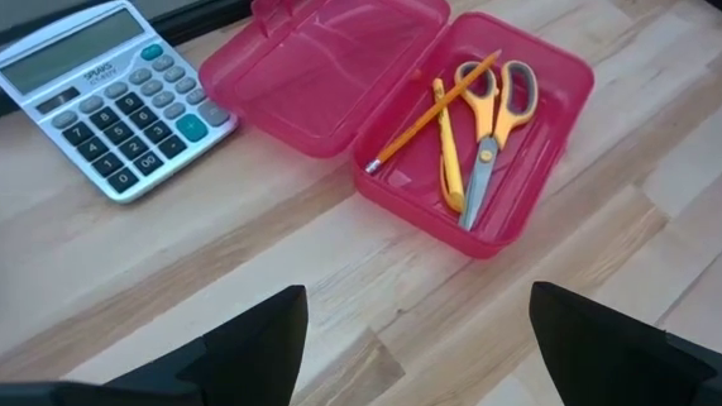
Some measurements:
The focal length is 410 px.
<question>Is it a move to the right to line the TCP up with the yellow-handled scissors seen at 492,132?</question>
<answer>yes</answer>
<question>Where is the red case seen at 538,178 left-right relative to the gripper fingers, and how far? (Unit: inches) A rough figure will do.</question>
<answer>right: 5 in</answer>
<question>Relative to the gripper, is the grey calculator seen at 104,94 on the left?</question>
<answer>yes</answer>
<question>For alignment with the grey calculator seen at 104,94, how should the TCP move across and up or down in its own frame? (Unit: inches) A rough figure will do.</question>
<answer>left: 9 in; up: 2 in</answer>
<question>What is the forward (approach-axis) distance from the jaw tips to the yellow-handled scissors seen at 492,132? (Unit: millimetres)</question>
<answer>about 271 mm</answer>
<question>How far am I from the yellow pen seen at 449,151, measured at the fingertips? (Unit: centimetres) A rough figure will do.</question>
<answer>about 25 cm</answer>
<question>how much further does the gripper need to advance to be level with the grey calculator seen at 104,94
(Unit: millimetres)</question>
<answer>about 239 mm</answer>
